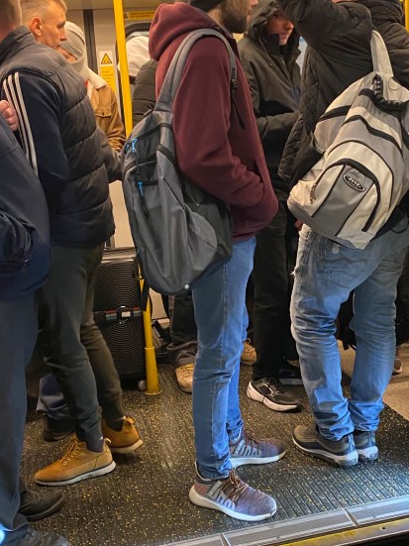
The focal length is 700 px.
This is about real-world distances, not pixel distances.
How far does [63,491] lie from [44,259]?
1.08 meters

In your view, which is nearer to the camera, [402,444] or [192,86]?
[192,86]

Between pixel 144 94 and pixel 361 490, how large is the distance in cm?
207

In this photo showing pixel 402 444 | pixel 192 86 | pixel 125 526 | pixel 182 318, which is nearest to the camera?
pixel 192 86

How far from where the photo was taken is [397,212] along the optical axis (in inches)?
103

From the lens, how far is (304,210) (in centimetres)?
251

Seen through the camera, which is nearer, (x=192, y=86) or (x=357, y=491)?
(x=192, y=86)

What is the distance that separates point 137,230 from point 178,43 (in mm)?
604

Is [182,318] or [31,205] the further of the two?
[182,318]

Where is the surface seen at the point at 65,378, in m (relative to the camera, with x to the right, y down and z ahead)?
(-0.53, 0.40, 2.69)

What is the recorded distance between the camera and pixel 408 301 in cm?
366

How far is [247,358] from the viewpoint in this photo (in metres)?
3.93

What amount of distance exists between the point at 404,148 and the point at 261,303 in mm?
1260

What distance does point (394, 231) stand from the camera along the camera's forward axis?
2.63 metres

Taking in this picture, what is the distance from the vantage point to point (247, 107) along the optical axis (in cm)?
227

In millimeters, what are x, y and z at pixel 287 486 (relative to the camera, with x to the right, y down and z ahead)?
(314, 805, 2705)

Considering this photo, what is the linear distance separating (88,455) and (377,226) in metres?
1.46

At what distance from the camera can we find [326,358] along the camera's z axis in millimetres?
2741

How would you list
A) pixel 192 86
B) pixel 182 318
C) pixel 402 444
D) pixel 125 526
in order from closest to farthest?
pixel 192 86
pixel 125 526
pixel 402 444
pixel 182 318

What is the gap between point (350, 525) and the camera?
2.40m

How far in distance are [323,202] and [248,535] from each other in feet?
3.77

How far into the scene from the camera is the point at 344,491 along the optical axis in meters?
2.64

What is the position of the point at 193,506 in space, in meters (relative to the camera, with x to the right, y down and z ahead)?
(-0.04, 0.84, 2.57)
